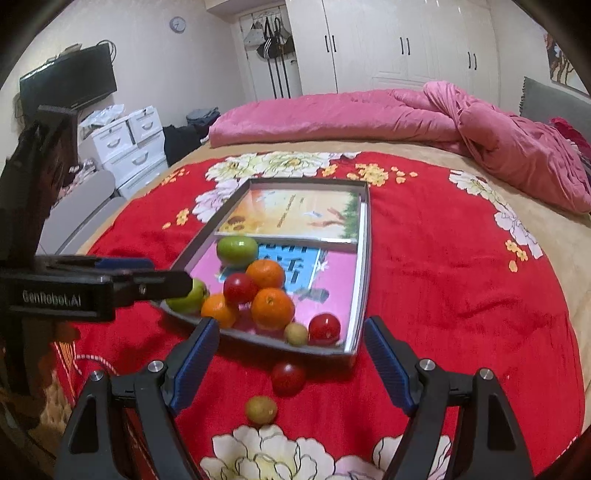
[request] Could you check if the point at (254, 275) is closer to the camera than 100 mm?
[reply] No.
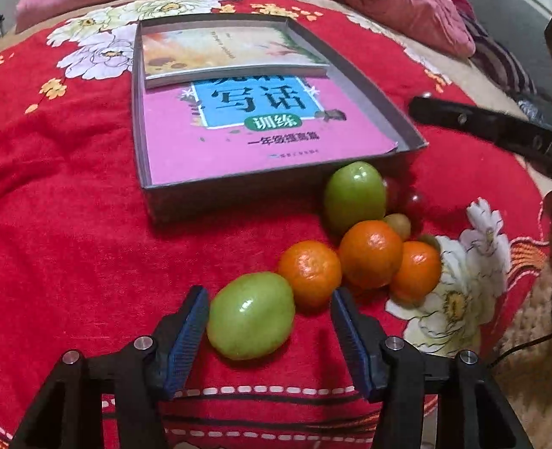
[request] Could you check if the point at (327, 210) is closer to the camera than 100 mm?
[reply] No.
